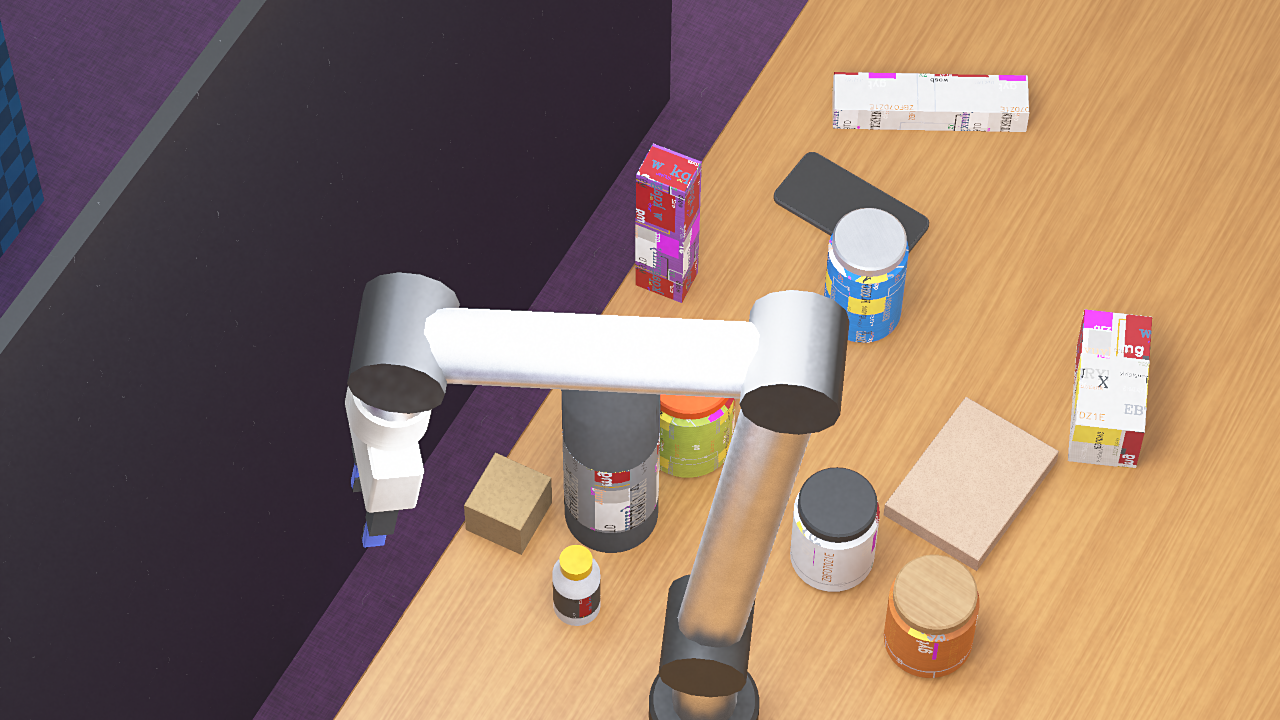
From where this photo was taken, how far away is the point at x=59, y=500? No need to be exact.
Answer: 3.5m.
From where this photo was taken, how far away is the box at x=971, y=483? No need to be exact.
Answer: 3.5m.
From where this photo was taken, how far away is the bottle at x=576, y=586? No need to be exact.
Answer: 3.4m.
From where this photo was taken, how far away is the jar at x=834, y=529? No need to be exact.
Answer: 3.4m.
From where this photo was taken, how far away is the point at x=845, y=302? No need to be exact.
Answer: 3.5m.
